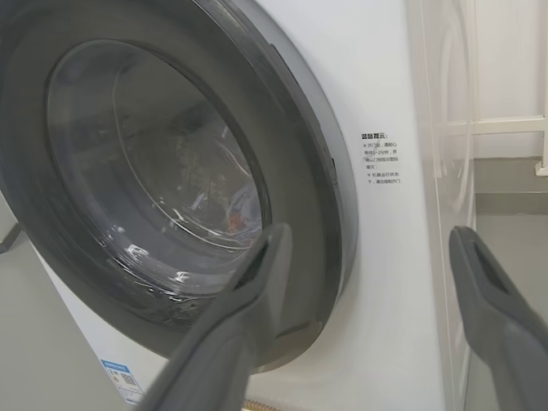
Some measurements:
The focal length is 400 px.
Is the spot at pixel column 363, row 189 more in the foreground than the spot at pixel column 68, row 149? yes
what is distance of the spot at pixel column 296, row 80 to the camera About 28.9 cm from the camera.
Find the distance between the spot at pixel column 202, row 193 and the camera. Around 55.9 cm.
